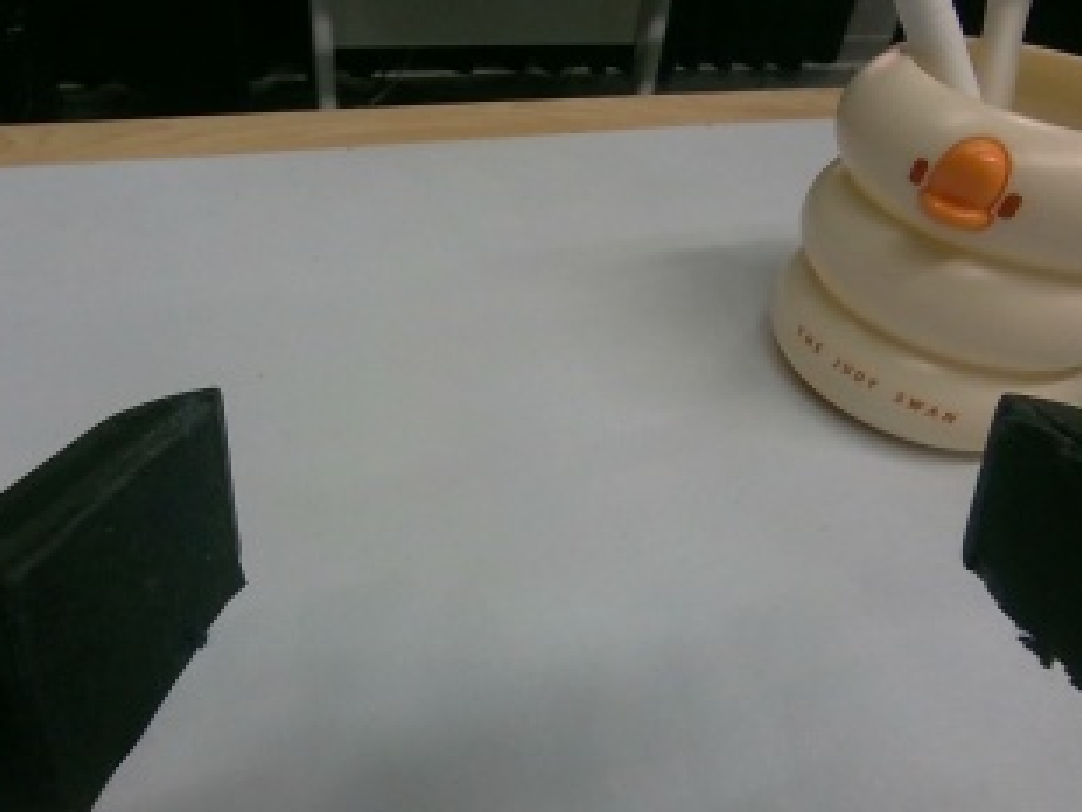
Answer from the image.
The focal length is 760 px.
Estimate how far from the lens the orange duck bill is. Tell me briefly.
Approximately 18 centimetres.
